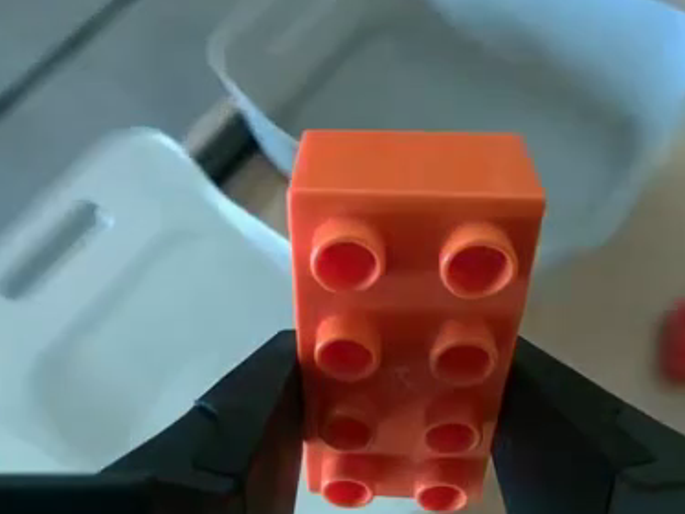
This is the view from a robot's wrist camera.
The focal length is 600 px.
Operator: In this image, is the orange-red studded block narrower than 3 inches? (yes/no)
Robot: yes
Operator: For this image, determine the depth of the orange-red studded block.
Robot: 2.9 inches
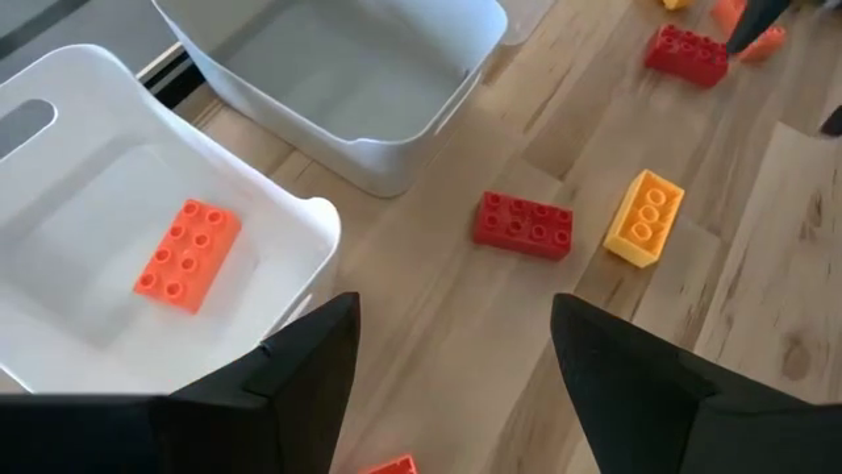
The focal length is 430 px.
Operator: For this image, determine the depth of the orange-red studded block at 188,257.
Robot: 9.7 inches
